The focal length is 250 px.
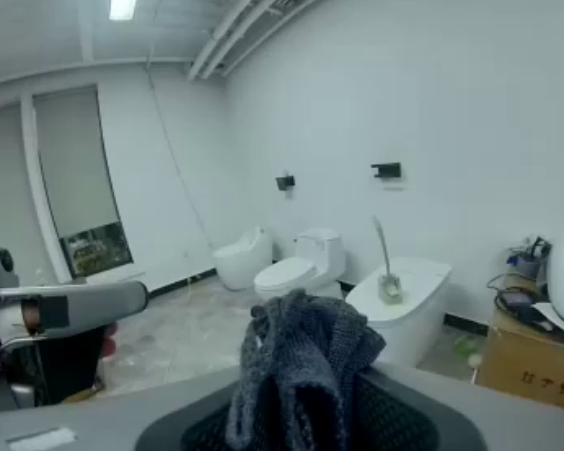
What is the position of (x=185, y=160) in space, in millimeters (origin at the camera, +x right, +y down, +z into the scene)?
(-1239, -829, 3025)

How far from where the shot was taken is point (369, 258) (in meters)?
1.901

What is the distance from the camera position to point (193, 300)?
260.8 centimetres

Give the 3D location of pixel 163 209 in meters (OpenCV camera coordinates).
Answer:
(-1.457, -0.207, 2.920)

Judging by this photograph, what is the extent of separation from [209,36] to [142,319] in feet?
9.880

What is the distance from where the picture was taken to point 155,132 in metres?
2.809

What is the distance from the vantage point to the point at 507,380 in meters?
0.510

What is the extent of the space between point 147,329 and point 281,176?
6.680 ft

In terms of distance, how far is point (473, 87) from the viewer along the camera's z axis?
1005 millimetres

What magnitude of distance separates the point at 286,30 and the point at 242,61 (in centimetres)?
91.1

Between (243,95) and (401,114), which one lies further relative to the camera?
(243,95)

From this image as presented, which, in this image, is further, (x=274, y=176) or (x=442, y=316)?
(x=274, y=176)

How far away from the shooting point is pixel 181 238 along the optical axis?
3.051 m

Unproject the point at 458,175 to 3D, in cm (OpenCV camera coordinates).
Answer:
(101.3, -30.6, 119.6)

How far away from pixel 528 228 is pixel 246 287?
2513mm

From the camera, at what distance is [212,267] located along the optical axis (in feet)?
10.742

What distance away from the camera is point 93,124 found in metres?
2.442

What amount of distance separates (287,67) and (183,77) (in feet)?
5.248

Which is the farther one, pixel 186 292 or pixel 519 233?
pixel 186 292

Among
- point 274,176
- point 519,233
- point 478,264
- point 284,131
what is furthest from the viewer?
point 274,176

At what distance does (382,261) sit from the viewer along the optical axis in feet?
5.911

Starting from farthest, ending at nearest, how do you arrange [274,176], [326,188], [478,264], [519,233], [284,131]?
1. [274,176]
2. [284,131]
3. [326,188]
4. [478,264]
5. [519,233]

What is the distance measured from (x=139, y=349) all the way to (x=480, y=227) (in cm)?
263.4
